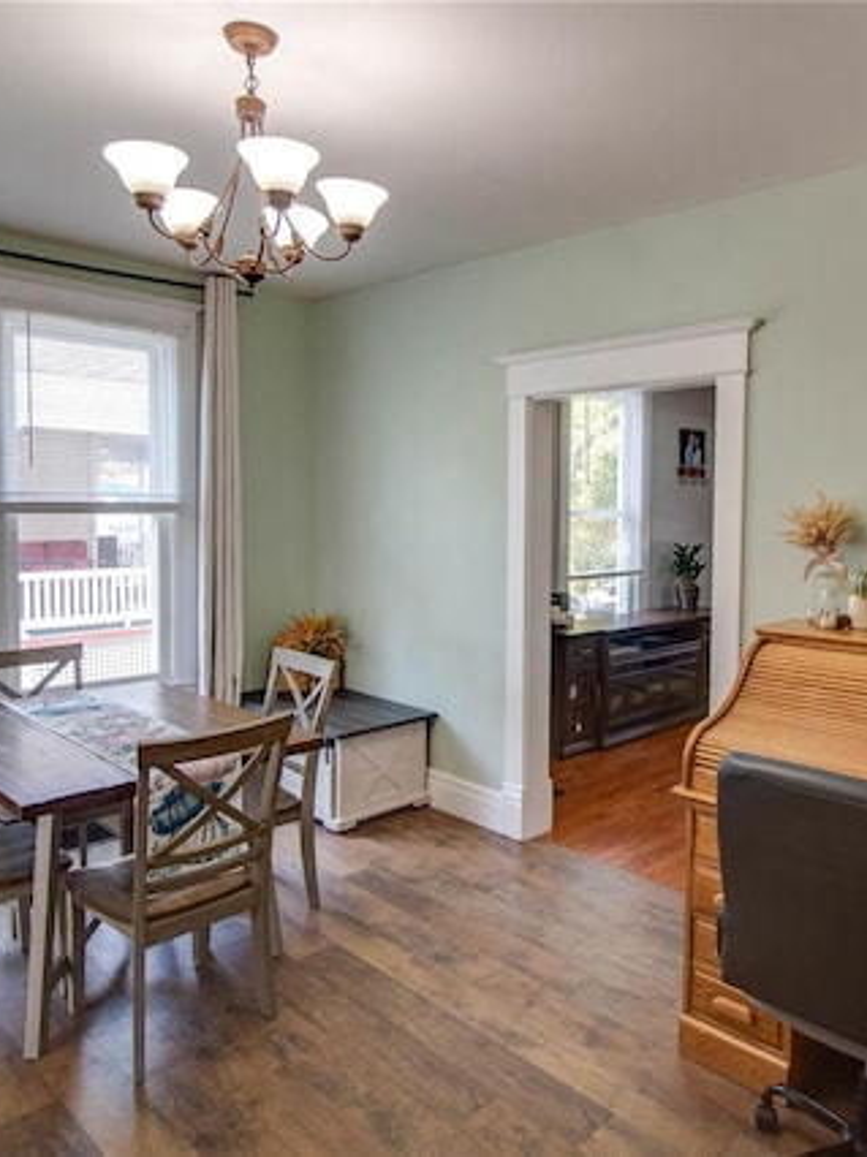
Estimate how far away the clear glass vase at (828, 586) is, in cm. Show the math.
Endpoints: (826, 555), (825, 629)
Physical size ~ 23.5 cm
Apparent size = sqrt((826 - 825)**2 + (629 - 555)**2) = 74 px
Focal length ~ 870 px
Distance from the camera = focal length * physical size / apparent size = 870 * 23.5 / 74 = 276.3 cm
